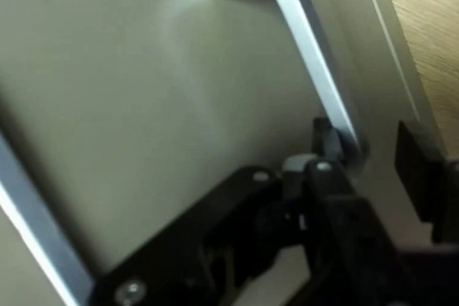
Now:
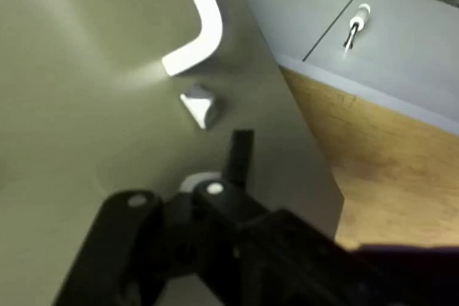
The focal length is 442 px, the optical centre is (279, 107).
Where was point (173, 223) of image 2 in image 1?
on the gripper
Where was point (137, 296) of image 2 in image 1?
on the gripper
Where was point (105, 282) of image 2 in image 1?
on the gripper
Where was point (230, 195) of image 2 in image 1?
on the gripper
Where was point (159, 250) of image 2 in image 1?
on the gripper
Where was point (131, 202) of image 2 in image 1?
on the gripper
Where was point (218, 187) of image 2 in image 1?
on the gripper
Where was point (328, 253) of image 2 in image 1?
on the gripper
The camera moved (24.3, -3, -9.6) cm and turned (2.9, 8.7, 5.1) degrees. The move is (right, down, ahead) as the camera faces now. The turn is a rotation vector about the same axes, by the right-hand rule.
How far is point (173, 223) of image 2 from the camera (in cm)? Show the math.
Match in image 1: it moves with the camera, so can't triangulate
Estimated depth ≈ 11.2 cm
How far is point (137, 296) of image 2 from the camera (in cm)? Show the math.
Match in image 1: it moves with the camera, so can't triangulate
Estimated depth ≈ 8.8 cm
